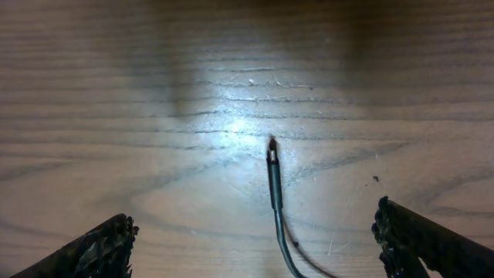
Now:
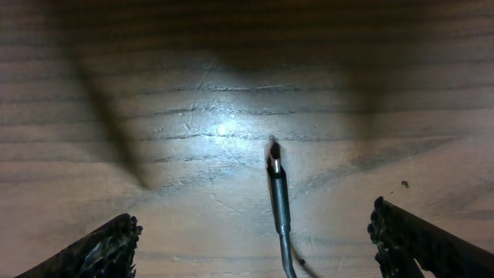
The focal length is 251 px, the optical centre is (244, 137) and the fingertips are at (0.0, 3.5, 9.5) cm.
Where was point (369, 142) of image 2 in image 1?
[343, 142]
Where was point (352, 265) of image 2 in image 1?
[339, 251]
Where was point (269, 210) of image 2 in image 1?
[268, 194]
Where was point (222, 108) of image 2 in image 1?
[235, 112]
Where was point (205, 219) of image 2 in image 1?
[219, 198]
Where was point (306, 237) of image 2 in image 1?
[298, 221]
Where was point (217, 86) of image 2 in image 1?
[232, 96]
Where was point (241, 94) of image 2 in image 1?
[248, 103]
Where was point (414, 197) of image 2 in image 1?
[384, 191]
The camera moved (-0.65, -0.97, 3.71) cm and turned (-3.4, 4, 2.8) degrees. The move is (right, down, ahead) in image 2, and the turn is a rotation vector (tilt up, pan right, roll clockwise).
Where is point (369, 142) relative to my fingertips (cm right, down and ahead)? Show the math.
Same point in image 1: (343, 142)
Lens distortion: small
Corrected for the turn = (343, 142) rotated by (3.4, -4, -2.8) degrees = (323, 123)
Disparity in x = 323 − 369 = -46 px
Pixels from centre = 323 − 244 = 79 px
Depth = (focal length × move right − pixels from centre × move ahead) ÷ disparity = (251 × (-0.65) − 79 × 3.71) ÷ (-46) = (-163.15 − 293.09) ÷ (-46) = -456.24 ÷ (-46) = 9.9 cm
Right of the camera = (x − centre x) × depth ÷ focal length = (369 − 244) × 9.9 ÷ 251 = 4.9 cm
Down from the camera = (y − centre y) × depth ÷ focal length = (142 − 137) × 9.9 ÷ 251 = 0.2 cm
Offset = (right, down, depth) − fingertips = (4.9, 0.2, 9.9) − (0.0, 3.5, 9.5) = (4.9, -3.3, 0.4) cm
Between the fingers? no
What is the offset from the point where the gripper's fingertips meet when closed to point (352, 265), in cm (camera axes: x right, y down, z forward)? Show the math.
Same point in image 1: (339, 251)
Lens distortion: small
Corrected for the turn = (339, 251) rotated by (3.4, -4, -2.8) degrees = (322, 227)
Disparity in y = 227 − 265 = -38 px
Pixels from centre = 227 − 137 = 90 px
Depth = (focal length × move down − pixels from centre × move ahead) ÷ disparity = (251 × (-0.97) − 90 × 3.71) ÷ (-38) = (-243.47 − 333.9) ÷ (-38) = -577.37 ÷ (-38) = 15.2 cm
Right of the camera = (x − centre x) × depth ÷ focal length = (352 − 244) × 15.2 ÷ 251 = 6.5 cm
Down from the camera = (y − centre y) × depth ÷ focal length = (265 − 137) × 15.2 ÷ 251 = 7.8 cm
Offset = (right, down, depth) − fingertips = (6.5, 7.8, 15.2) − (0.0, 3.5, 9.5) = (6.5, 4.3, 5.7) cm
Between the fingers? no
